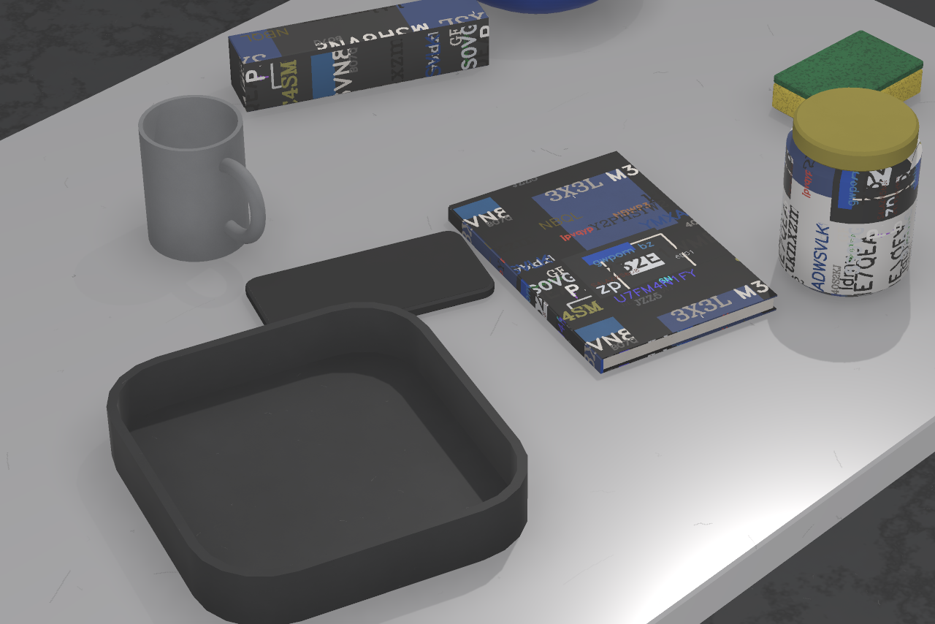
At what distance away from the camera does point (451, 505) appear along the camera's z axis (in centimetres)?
164.0

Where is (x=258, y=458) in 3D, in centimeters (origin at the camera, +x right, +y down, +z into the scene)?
(-12.5, 8.8, 167.6)

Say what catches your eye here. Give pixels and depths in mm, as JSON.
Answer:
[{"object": "phone", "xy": [378, 279], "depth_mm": 1813}, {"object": "jar", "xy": [849, 191], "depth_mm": 1752}]

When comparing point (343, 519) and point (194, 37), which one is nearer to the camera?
point (343, 519)

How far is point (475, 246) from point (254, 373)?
0.20 meters

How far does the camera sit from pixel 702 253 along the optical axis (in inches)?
71.92

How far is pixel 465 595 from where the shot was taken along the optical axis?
1582mm

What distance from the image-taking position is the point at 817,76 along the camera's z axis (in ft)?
6.47

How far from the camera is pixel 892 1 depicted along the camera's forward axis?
376.6 centimetres

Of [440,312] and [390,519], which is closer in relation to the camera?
[390,519]

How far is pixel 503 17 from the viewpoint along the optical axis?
2.10 metres

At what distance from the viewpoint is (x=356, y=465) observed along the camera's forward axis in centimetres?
167.0

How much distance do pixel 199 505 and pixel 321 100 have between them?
1.482ft

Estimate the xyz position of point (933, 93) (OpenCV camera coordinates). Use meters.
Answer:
(0.334, -0.157, 2.005)

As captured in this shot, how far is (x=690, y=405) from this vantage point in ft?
5.64

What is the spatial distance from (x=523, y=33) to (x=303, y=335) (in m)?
0.43

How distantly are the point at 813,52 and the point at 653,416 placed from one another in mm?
446

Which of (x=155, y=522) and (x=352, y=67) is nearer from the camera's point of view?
(x=155, y=522)
